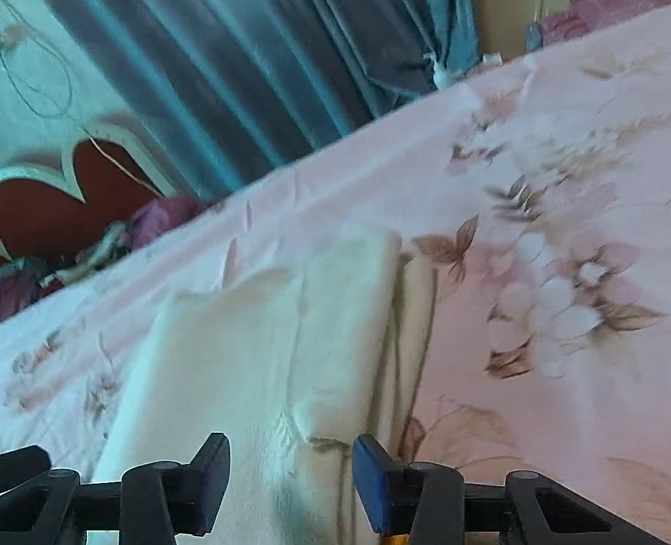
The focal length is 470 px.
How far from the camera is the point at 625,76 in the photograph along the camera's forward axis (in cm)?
32.4

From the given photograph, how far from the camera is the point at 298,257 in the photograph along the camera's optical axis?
37.6 cm

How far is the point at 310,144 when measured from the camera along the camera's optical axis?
5.375 ft

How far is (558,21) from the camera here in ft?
3.972

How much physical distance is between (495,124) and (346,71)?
1.183 m

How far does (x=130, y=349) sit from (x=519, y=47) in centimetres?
145.2

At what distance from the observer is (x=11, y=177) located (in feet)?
5.786

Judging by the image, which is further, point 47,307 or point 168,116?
point 168,116

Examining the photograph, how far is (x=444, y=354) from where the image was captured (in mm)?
239

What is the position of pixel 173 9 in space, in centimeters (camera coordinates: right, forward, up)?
(-50.4, 132.6, 89.2)

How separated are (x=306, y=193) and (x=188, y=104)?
1276 millimetres

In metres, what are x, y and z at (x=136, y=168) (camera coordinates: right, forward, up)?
(-0.776, 1.733, 0.431)

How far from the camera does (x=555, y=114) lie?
1.101ft

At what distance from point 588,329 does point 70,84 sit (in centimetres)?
194.1

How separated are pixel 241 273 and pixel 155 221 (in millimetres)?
1437

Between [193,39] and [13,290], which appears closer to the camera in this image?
[193,39]

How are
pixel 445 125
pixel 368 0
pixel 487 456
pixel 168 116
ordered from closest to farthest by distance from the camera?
pixel 487 456 → pixel 445 125 → pixel 368 0 → pixel 168 116

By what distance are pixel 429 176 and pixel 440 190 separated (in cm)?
2.6

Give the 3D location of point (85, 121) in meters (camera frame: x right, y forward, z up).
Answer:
(-0.979, 1.643, 0.638)

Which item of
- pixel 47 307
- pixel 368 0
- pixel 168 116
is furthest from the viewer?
pixel 168 116

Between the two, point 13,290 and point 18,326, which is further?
point 13,290

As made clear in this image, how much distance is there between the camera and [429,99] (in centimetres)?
44.7

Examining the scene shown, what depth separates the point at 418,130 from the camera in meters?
0.423
